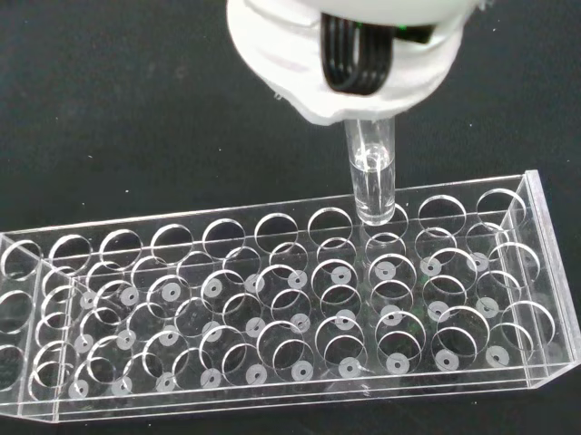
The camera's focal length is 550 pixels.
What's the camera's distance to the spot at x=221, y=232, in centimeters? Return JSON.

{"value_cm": 31.7}

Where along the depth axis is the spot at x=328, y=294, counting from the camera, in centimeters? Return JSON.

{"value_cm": 29.7}

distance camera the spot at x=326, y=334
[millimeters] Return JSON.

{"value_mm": 289}

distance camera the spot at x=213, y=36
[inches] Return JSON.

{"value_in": 15.3}

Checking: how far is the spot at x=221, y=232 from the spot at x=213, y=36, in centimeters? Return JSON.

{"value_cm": 15.3}

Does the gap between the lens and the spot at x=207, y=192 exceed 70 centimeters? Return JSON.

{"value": false}

